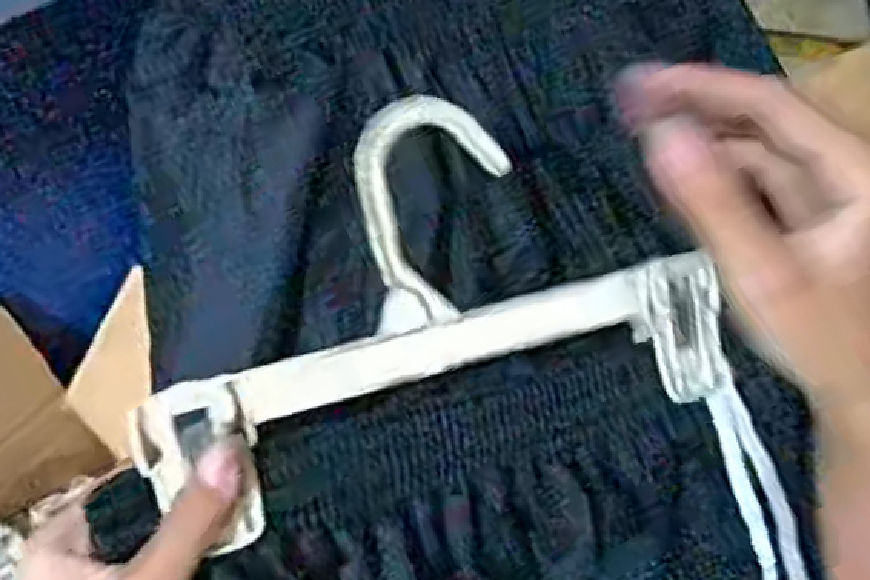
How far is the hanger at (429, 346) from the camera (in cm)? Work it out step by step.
Edges: (129, 452), (642, 269)
True span ≈ 21.3 cm
Span in the image = √((642 - 129)² + (452 - 269)²) = 545 px
Focal length ≈ 950 px
Distance from the camera = focal length · true span / span in the image = 950 · 21.3 / 545 = 37.1 cm
